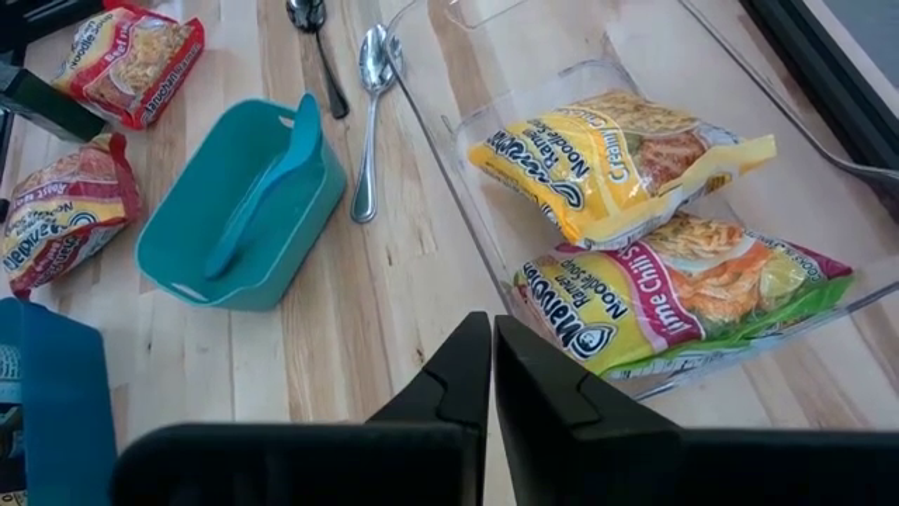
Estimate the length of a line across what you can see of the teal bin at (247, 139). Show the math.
Real span ≈ 11.4 cm
Opposite edges: (189, 163), (312, 244)
Apparent span = √((312 - 189)² + (244 - 163)²) = 147 px
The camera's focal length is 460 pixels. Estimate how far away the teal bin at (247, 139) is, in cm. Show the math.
Distance from the camera = focal length · real span / apparent span = 460 · 11.4 / 147 = 35.7 cm
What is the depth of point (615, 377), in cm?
17.9
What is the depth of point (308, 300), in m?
0.348
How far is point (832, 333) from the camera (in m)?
0.255
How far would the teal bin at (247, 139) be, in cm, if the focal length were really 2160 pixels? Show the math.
Distance from the camera = focal length · real span / apparent span = 2160 · 11.4 / 147 = 167.5 cm
